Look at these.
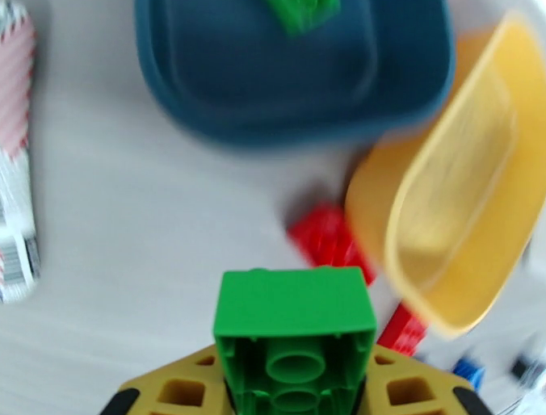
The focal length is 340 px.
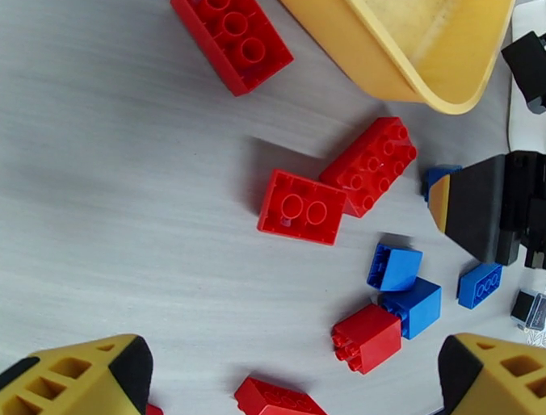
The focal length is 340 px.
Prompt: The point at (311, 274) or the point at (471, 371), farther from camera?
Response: the point at (311, 274)

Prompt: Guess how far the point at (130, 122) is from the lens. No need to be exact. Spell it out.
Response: fifteen centimetres

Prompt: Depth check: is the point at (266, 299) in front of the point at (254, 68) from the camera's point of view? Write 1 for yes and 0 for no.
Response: 0

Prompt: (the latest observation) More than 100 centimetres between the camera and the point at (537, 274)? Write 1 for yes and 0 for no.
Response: 0

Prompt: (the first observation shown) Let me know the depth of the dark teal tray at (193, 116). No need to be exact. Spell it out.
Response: twelve centimetres

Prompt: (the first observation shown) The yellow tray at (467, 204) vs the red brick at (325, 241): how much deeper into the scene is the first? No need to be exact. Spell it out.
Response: seven centimetres

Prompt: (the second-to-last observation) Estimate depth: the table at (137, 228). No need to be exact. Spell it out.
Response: eighteen centimetres

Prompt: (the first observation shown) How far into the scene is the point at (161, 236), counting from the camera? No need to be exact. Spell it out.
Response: nineteen centimetres

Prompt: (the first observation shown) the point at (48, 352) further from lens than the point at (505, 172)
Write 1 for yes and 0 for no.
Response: 0

